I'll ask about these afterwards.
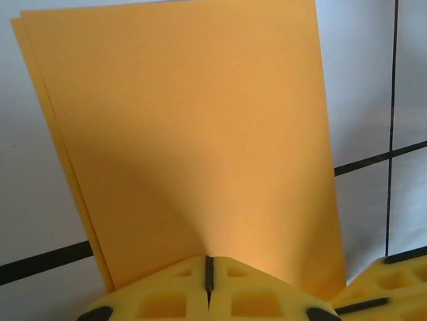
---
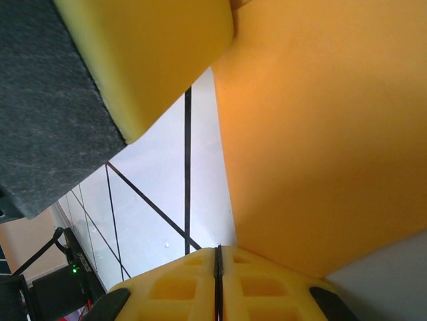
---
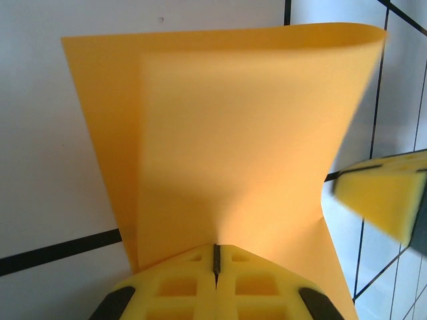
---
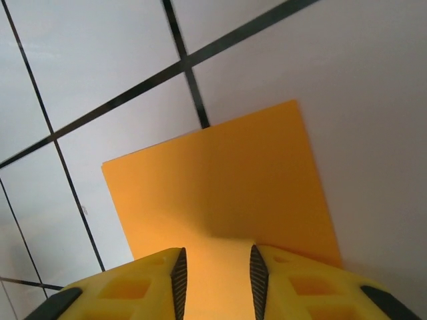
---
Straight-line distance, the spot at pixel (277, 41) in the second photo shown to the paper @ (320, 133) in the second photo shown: 2 centimeters.
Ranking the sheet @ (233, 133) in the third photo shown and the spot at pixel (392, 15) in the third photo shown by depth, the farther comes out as the spot at pixel (392, 15) in the third photo shown.
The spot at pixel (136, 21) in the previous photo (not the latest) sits 7 centimeters from the camera.
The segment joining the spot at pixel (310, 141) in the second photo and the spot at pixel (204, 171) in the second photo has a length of 5 centimeters.
